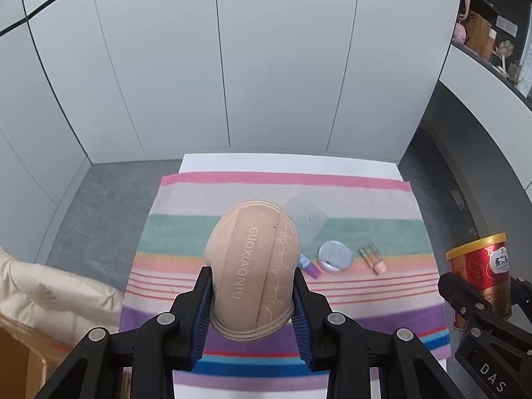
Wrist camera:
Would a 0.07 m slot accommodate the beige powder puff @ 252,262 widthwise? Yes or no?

Yes.

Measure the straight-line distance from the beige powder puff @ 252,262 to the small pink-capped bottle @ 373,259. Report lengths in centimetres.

35.6 cm.

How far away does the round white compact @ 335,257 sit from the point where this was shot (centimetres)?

36.6 cm.

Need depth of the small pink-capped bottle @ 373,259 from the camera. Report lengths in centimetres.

37.9 cm.

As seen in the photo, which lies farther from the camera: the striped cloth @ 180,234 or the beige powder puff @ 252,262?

The striped cloth.

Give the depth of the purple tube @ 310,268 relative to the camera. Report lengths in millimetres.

369 mm.

